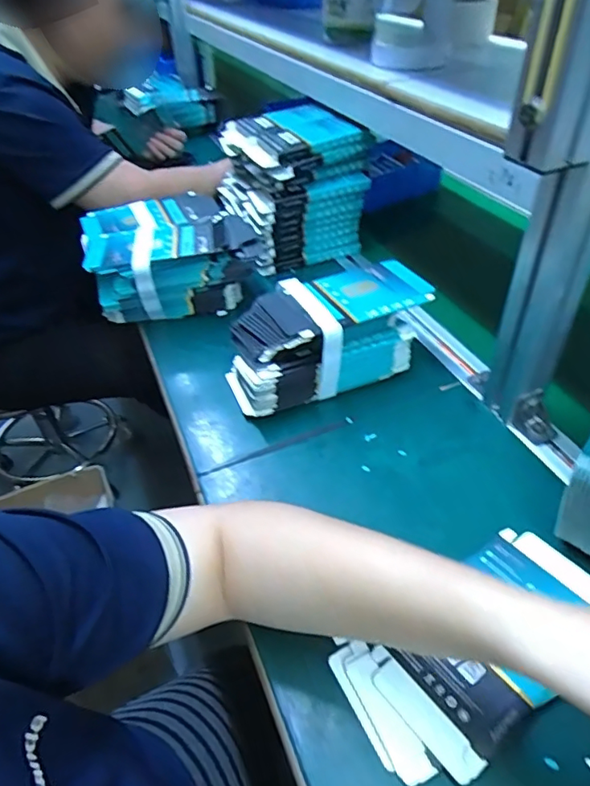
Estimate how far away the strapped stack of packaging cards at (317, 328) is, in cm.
57.0
